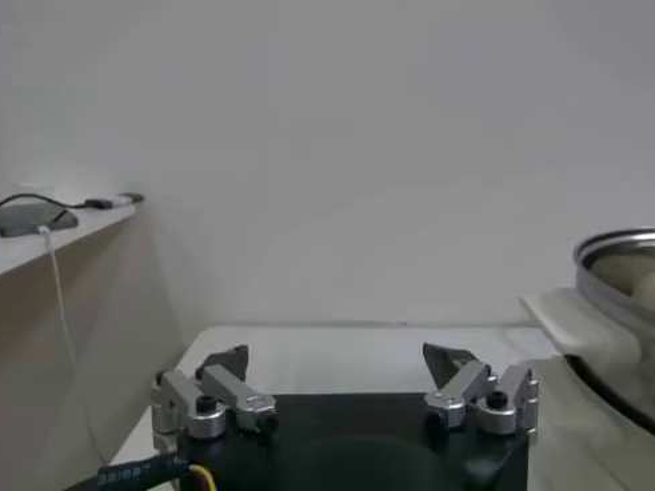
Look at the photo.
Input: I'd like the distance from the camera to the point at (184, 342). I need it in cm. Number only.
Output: 75.9
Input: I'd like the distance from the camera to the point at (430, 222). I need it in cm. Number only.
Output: 67.4
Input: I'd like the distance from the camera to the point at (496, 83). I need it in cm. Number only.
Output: 61.3
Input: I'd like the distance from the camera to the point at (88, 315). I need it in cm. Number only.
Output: 75.7
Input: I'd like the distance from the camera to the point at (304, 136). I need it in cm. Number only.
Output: 65.1
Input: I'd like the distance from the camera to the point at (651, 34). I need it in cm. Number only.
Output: 58.5
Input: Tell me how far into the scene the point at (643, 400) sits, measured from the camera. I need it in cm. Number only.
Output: 26.6
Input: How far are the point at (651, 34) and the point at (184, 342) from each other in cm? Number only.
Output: 82.9
